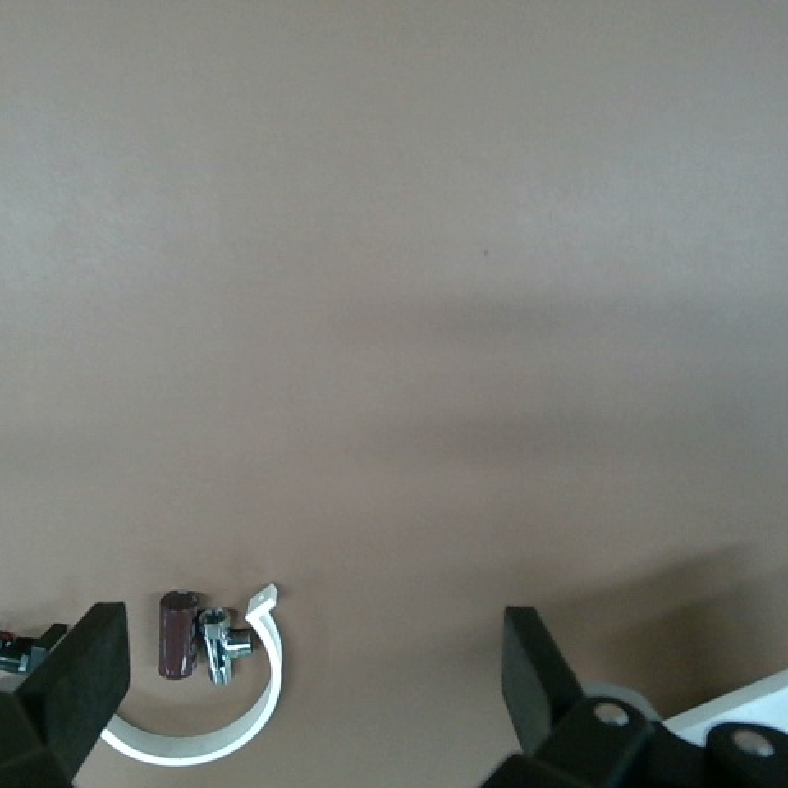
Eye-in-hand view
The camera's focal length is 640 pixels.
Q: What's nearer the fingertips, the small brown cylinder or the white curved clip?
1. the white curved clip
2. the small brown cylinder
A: 2
